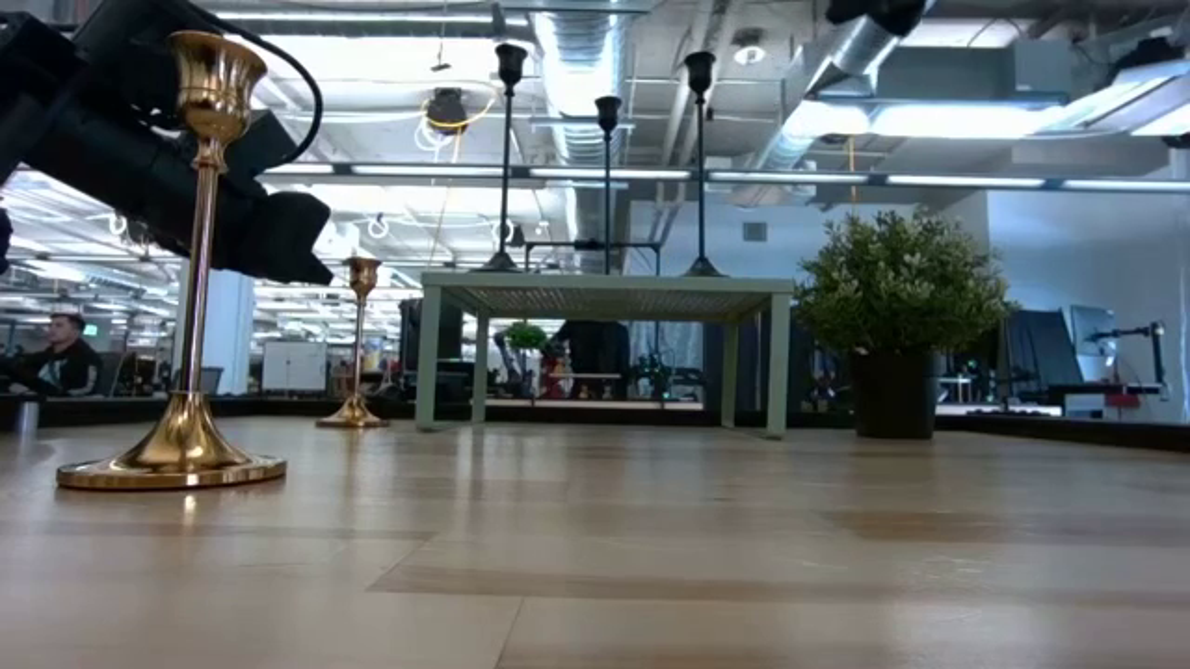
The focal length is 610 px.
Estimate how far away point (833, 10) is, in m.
0.46
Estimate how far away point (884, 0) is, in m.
0.47
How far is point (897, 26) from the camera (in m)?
0.54
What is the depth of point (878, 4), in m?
0.47
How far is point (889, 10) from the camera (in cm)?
54.0
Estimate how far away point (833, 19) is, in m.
0.47
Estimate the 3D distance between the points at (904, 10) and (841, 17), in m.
0.12
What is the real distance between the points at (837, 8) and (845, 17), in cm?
1.0
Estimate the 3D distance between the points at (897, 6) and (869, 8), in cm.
10.1
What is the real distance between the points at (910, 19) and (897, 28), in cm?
2.5
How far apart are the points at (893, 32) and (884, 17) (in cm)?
1.6
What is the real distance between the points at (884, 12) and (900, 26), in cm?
2.3
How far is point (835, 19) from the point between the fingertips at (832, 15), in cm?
0.4
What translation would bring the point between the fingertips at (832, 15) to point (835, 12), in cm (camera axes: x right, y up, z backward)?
0.1, 0.0, 0.5
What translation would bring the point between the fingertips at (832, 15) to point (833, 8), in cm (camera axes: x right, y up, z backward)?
-0.1, 0.3, 0.5
